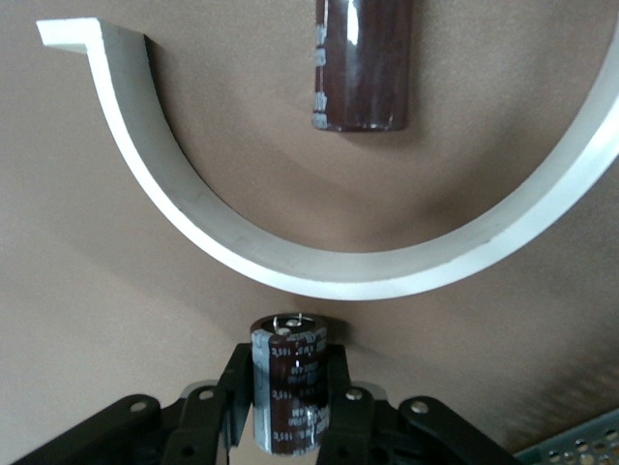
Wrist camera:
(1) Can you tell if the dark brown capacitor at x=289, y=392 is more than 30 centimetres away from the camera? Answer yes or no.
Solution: no
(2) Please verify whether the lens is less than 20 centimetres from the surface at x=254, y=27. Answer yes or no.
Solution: yes
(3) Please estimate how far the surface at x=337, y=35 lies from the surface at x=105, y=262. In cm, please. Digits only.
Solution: 15.8
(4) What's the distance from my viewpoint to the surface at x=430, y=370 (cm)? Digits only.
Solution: 15.1
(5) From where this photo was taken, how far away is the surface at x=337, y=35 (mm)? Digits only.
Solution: 96
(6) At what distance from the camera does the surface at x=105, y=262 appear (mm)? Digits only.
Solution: 188
